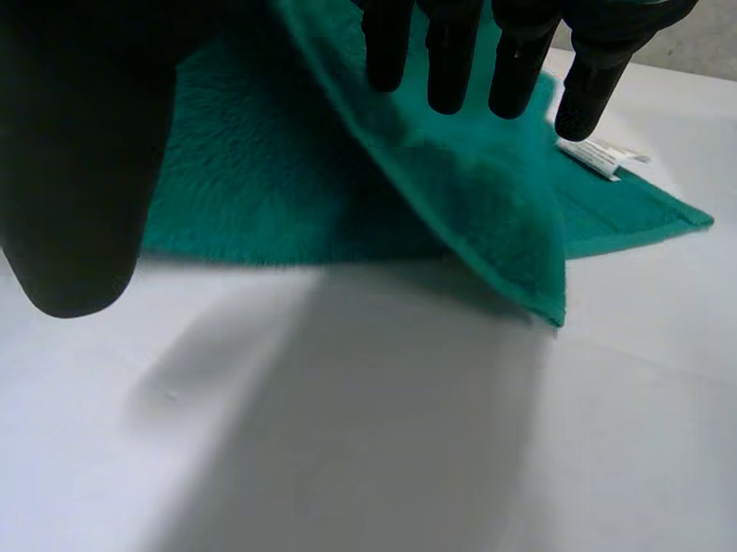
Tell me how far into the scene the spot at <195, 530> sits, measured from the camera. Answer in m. Its depth is about 0.109 meters.
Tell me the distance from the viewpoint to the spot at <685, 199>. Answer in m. Its depth is about 0.263 meters.
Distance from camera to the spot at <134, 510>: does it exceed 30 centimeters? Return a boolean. False
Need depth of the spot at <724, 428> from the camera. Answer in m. Approximately 0.144 meters.
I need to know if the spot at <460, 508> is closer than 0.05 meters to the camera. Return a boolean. False
